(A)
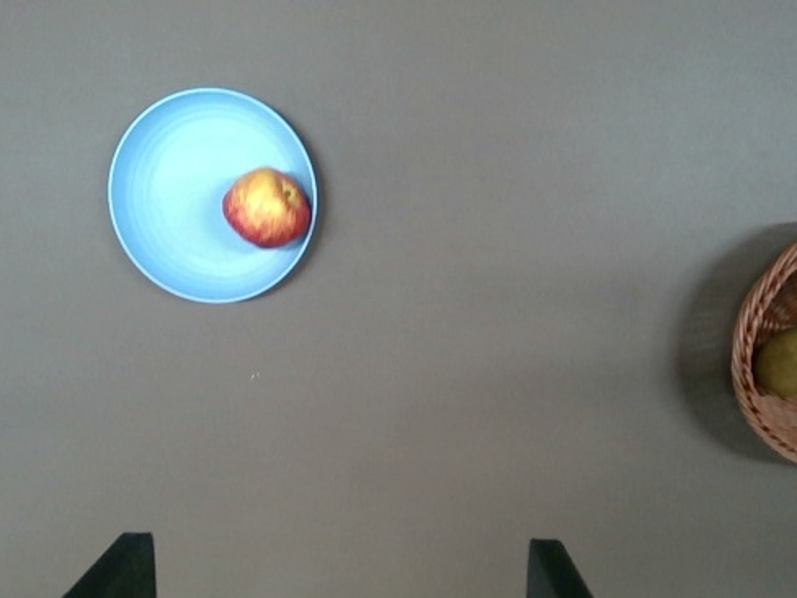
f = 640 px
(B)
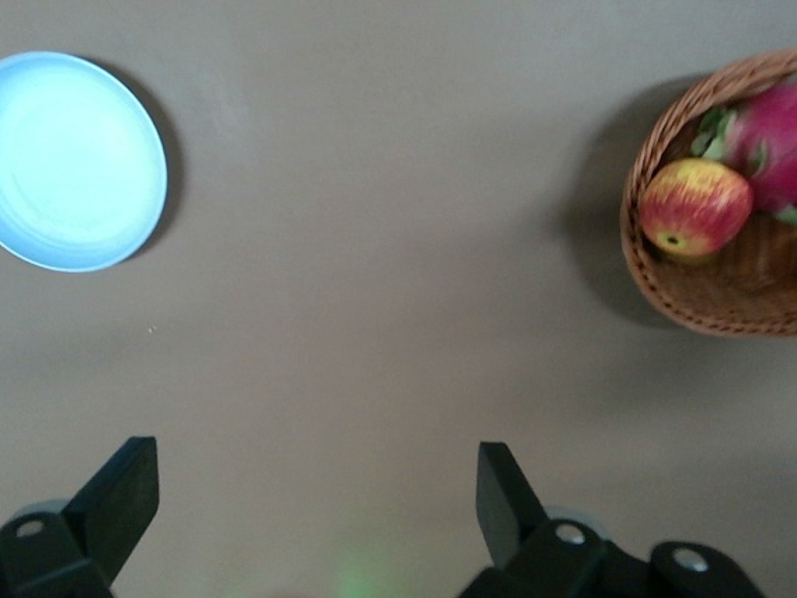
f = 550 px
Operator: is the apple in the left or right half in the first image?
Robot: Left.
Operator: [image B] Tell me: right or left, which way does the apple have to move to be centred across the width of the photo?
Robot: Left.
